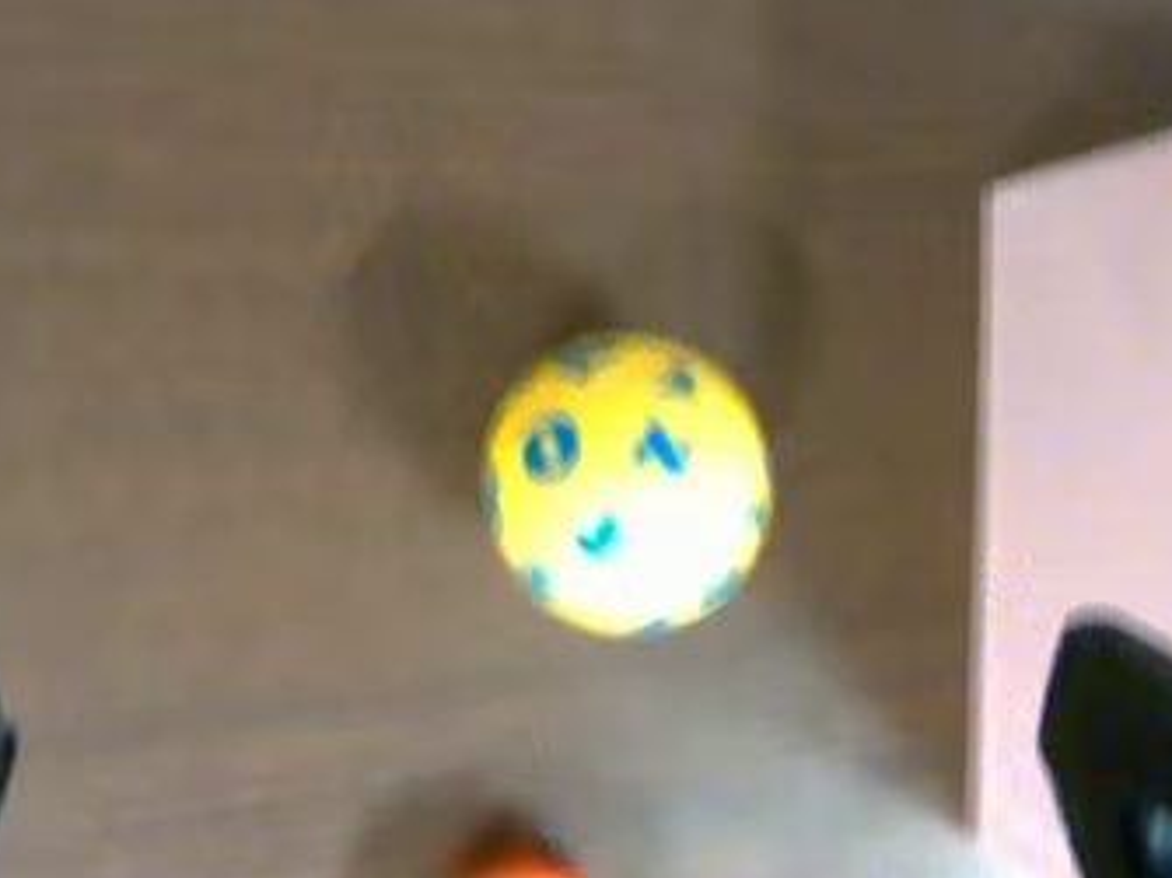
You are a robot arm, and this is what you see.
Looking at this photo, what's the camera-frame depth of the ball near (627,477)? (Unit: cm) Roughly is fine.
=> Around 24 centimeters.
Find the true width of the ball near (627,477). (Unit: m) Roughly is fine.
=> Looks like 0.06 meters.
